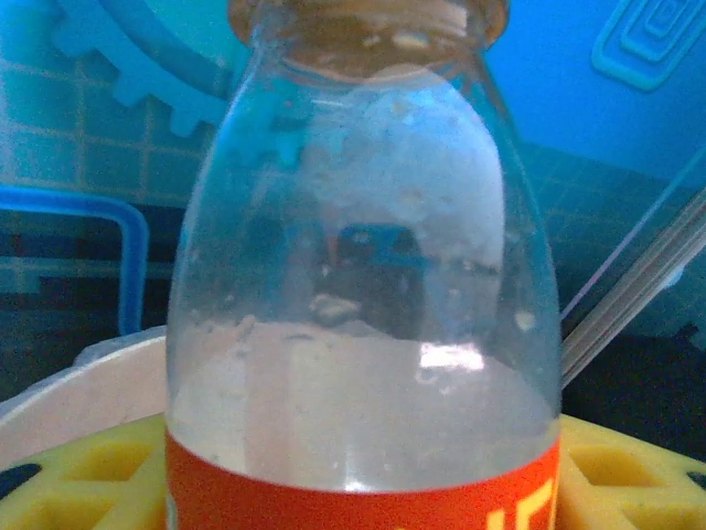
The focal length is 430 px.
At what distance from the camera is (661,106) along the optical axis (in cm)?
43.2

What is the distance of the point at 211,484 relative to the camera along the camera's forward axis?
5.4cm

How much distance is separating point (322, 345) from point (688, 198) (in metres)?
0.676

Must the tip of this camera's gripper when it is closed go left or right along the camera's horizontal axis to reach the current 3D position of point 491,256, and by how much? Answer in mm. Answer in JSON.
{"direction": "right", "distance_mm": 19}

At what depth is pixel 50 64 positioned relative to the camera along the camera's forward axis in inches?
9.28

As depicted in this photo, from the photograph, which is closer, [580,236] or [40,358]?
[40,358]

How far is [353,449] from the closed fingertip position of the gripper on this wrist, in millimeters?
42

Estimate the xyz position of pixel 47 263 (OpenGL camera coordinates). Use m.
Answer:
(-0.220, 0.001, -0.307)

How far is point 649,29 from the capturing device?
36.6cm

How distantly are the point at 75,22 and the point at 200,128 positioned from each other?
0.084 meters

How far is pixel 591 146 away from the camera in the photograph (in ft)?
1.428

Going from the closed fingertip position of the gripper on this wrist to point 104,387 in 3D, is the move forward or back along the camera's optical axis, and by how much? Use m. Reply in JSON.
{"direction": "forward", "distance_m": 0.098}

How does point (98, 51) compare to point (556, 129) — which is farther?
point (556, 129)

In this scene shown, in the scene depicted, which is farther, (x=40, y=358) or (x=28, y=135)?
(x=40, y=358)

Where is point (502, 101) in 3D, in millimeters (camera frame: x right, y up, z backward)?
(127, 138, -361)

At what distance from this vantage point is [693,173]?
20.80 inches

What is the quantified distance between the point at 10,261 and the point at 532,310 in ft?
1.156

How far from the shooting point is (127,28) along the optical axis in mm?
238

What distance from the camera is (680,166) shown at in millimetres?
510

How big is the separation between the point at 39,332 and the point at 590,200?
56.3 cm

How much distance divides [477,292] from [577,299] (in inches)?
25.68

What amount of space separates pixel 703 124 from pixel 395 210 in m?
0.582

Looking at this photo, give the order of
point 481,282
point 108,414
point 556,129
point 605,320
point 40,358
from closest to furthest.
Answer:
point 481,282, point 108,414, point 40,358, point 556,129, point 605,320

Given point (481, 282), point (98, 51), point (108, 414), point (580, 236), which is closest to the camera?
point (481, 282)

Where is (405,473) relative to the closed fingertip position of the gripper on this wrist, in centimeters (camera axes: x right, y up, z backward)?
(0.5, 0.9, 4.1)

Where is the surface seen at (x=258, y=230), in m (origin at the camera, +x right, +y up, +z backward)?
(-0.014, 0.005, -0.065)

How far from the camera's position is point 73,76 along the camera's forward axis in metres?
0.243
